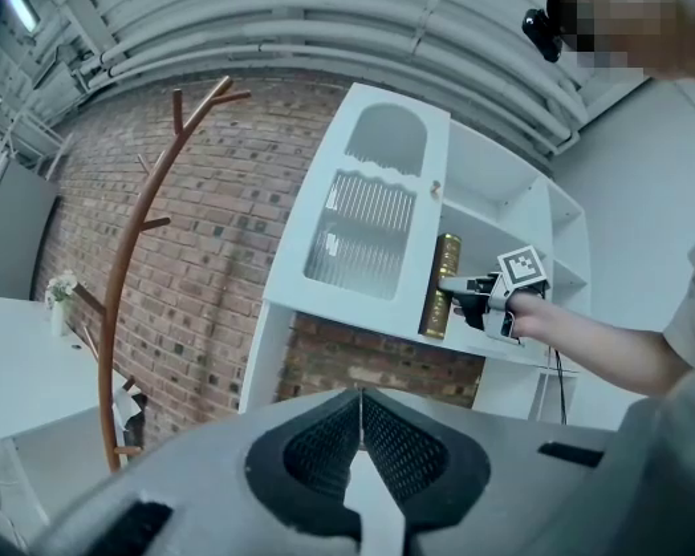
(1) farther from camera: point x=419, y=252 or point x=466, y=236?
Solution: point x=466, y=236
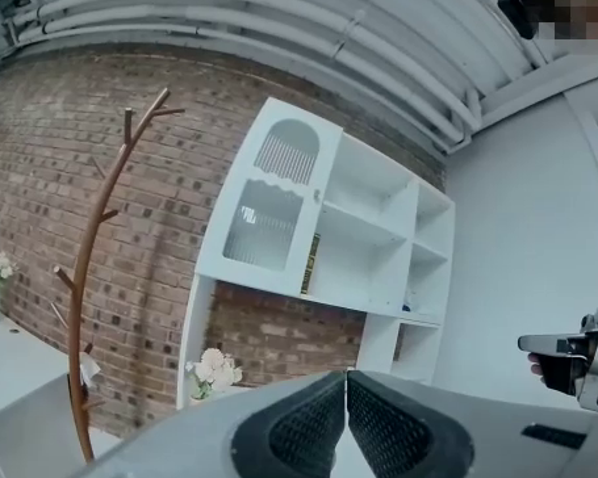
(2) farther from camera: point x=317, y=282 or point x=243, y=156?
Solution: point x=317, y=282
